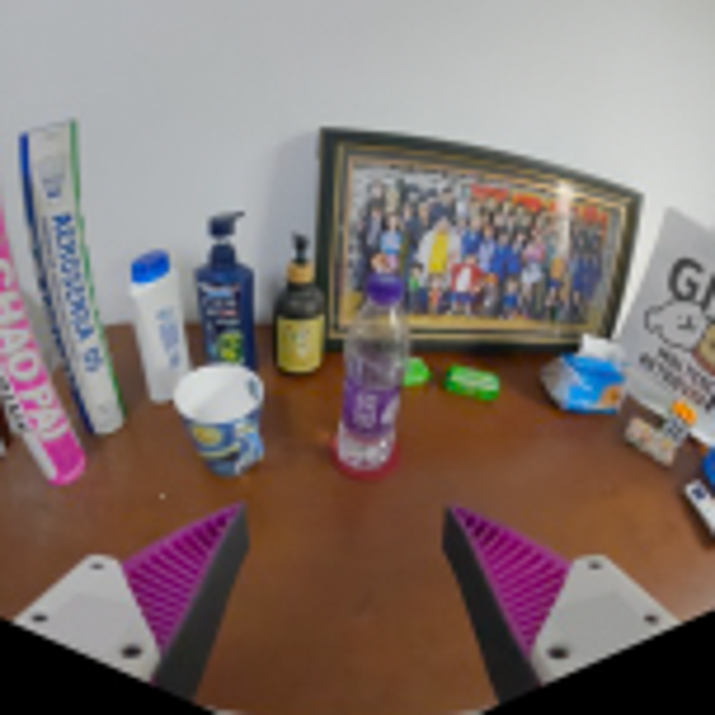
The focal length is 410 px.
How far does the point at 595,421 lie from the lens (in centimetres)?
58.7

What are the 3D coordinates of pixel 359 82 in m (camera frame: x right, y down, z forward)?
(0.005, -0.413, 0.516)

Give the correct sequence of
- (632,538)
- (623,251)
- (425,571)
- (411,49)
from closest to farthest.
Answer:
(425,571)
(632,538)
(411,49)
(623,251)

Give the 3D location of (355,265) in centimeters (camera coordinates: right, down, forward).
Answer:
(-0.3, -13.9, 61.4)

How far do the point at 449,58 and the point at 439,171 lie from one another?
0.199m

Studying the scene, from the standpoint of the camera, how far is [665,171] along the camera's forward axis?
648mm

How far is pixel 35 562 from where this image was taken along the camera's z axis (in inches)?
11.53

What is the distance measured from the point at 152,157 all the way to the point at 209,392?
39.2cm

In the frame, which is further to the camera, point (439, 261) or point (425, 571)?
point (439, 261)

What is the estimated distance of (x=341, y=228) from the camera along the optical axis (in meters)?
0.581

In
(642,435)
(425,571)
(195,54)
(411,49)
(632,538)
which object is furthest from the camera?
(642,435)

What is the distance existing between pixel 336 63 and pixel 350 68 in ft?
0.074

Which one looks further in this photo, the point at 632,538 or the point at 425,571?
the point at 632,538

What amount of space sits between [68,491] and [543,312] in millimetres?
794

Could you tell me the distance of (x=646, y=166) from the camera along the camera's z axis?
2.100ft

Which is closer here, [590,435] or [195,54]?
[195,54]

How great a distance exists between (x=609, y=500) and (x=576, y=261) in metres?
0.429

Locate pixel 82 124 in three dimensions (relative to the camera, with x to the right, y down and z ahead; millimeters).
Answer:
(-438, -372, 460)

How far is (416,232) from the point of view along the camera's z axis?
1.986 ft

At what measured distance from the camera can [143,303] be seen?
0.443m

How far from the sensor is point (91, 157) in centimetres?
49.7

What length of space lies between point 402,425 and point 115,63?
708 mm

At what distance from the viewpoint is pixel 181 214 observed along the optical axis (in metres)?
0.589
